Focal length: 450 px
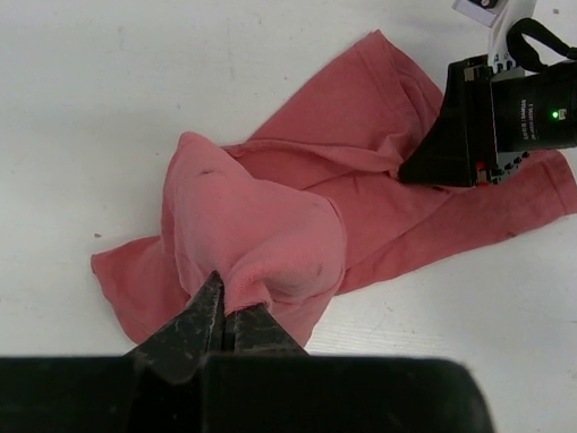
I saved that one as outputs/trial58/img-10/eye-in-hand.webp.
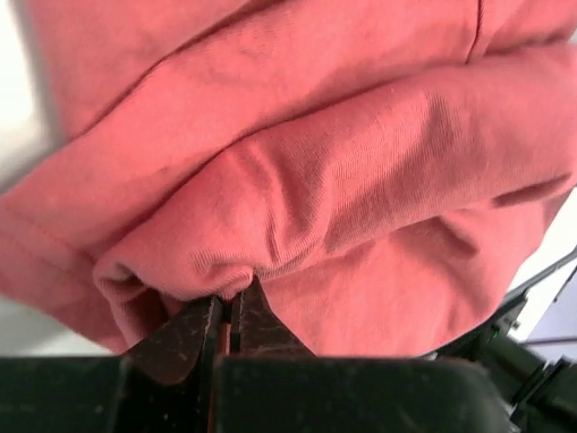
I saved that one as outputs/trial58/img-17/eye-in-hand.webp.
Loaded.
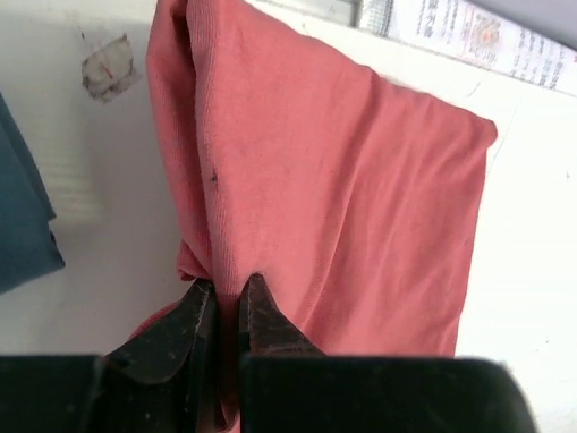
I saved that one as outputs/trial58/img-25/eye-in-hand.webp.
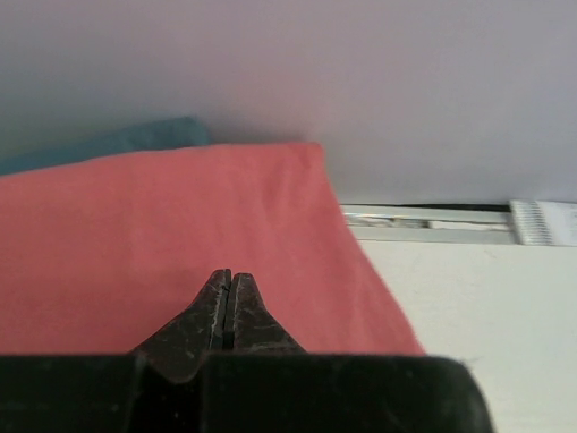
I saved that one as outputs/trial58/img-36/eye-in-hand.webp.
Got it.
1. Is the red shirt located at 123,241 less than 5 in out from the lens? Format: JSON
{"result": false}
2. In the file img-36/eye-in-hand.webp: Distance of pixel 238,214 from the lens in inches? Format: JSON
{"result_in": 8.2}
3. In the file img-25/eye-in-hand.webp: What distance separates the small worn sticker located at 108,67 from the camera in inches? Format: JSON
{"result_in": 7.9}
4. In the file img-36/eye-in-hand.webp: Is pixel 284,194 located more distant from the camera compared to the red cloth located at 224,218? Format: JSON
{"result": true}
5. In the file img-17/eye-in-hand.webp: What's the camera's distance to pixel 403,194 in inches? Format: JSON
{"result_in": 5.9}
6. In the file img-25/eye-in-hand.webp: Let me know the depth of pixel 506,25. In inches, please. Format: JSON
{"result_in": 14.0}
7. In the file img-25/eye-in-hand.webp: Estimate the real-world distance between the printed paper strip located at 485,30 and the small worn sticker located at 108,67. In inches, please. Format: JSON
{"result_in": 11.0}
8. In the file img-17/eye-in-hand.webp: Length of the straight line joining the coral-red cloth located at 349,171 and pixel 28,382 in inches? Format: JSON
{"result_in": 4.5}
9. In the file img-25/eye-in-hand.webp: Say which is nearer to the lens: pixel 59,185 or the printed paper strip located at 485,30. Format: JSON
{"result": "pixel 59,185"}
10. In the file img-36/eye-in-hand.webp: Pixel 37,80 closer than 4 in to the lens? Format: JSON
{"result": false}
